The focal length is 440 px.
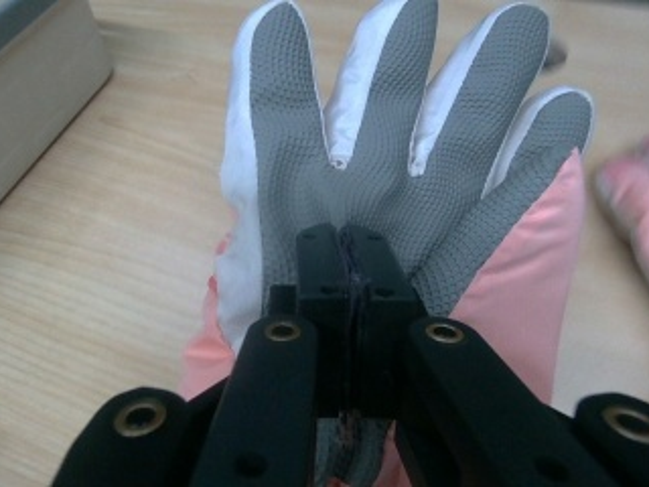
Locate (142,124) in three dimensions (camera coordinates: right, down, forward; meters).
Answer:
(-0.130, -0.085, 0.306)

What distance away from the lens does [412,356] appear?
0.233 ft

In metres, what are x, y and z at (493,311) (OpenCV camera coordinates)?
(0.042, 0.017, 0.112)

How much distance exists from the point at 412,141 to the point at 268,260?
6.5 cm

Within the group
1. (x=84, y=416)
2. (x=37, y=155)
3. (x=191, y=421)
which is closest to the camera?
(x=191, y=421)

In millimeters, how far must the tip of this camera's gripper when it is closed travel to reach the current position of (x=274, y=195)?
27

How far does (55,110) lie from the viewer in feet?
0.945

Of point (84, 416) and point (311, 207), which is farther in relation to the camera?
point (84, 416)

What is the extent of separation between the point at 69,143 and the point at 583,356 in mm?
336

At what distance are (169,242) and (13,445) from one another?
12.3 centimetres

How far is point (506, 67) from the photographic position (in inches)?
5.53

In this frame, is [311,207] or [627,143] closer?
[311,207]

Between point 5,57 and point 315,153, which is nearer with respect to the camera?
point 315,153

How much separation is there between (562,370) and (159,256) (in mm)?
214

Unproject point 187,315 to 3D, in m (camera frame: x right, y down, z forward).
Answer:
(-0.072, 0.038, 0.226)

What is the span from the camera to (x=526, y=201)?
0.388 ft

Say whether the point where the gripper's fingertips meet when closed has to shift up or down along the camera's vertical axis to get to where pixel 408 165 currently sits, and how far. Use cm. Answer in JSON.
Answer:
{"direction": "up", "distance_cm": 3.1}

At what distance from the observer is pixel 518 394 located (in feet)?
0.196

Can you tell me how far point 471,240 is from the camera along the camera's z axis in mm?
118

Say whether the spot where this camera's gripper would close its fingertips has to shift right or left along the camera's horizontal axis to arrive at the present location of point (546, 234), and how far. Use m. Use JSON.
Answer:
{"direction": "right", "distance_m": 0.055}

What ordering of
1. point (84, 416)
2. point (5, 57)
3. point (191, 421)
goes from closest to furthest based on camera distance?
point (191, 421) → point (84, 416) → point (5, 57)

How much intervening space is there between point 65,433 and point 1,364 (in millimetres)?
55

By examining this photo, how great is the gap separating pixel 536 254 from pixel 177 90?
0.294 m

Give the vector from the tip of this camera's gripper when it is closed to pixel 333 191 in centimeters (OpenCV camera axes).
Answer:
(0.2, -2.2, 1.9)

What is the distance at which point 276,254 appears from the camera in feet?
0.379

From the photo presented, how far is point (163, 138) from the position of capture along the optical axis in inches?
11.74

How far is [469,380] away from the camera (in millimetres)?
62
